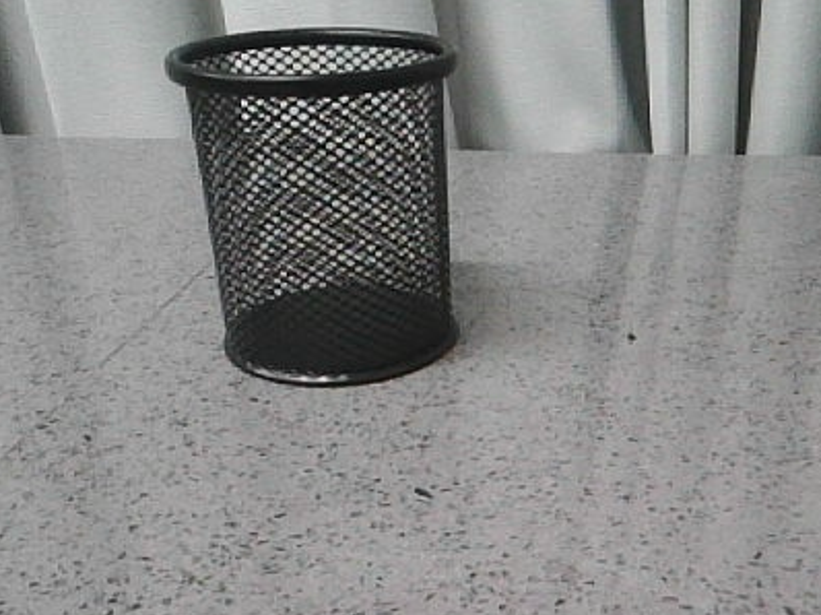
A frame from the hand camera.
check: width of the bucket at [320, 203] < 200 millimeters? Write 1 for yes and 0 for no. 1
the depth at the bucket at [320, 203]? Roughly 314 millimeters
